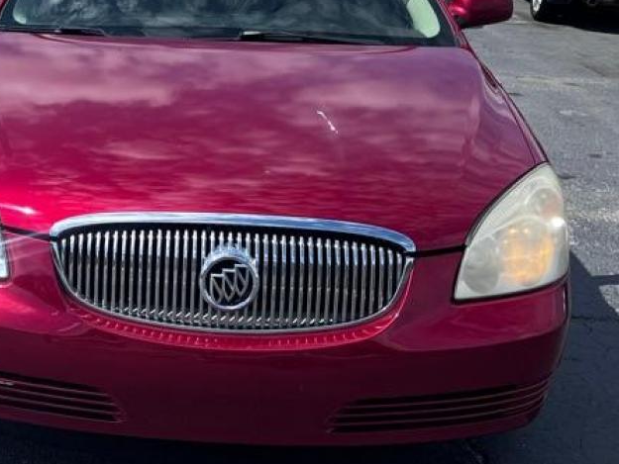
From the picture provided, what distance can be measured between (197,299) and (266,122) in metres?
0.66

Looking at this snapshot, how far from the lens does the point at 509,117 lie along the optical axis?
3.54 meters

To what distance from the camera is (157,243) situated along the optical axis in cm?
276

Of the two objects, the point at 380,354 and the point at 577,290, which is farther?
the point at 577,290

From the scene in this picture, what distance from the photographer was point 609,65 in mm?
10630

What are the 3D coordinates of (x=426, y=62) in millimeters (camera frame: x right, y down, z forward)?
(386, -568, 3831)

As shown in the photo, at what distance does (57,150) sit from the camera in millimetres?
2952

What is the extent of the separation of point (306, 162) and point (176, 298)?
1.72 ft

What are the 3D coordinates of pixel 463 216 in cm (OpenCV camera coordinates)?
(39, -4, 295)

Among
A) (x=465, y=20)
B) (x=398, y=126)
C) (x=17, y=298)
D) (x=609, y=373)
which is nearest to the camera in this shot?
(x=17, y=298)

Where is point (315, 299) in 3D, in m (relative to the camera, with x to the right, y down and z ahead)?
(0.01, 0.16, 2.80)

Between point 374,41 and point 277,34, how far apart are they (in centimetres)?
34

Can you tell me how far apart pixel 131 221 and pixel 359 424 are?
773 millimetres

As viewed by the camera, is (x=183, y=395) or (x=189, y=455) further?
(x=189, y=455)

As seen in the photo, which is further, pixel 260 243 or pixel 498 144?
pixel 498 144

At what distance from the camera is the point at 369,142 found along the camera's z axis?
3145mm

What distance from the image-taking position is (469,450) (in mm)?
3546

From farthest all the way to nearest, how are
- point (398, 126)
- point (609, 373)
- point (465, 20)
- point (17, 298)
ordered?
point (465, 20) > point (609, 373) > point (398, 126) > point (17, 298)

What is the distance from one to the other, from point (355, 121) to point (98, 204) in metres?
0.86

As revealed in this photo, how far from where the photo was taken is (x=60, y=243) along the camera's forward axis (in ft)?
9.06

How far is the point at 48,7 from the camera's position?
161 inches

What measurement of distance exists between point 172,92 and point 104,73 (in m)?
0.28

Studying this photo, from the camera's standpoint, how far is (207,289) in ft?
9.05
